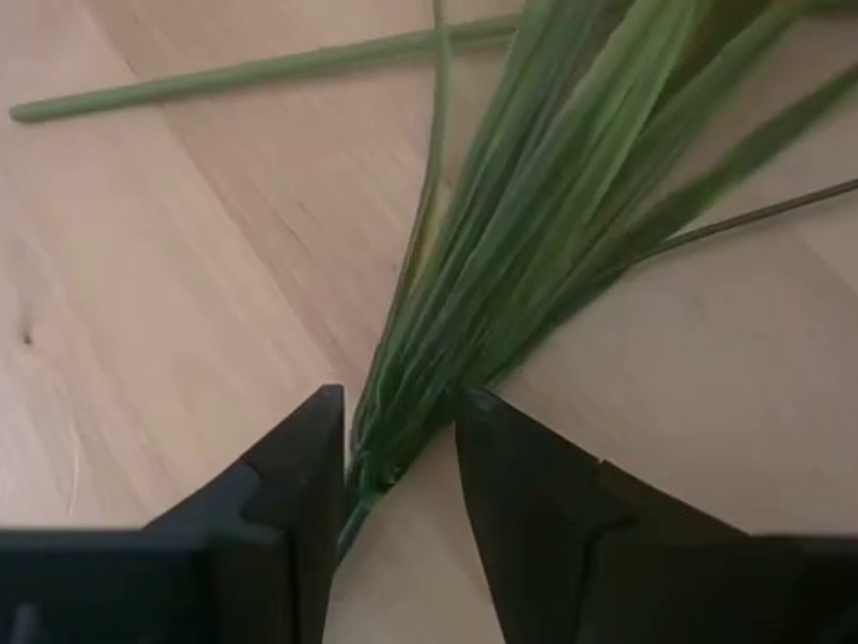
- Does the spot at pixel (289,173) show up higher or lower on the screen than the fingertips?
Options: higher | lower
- higher
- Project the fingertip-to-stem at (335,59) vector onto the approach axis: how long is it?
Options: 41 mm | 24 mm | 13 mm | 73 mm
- 73 mm
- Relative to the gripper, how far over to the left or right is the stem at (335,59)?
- left by 15 mm
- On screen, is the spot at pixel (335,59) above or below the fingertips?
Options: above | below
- above
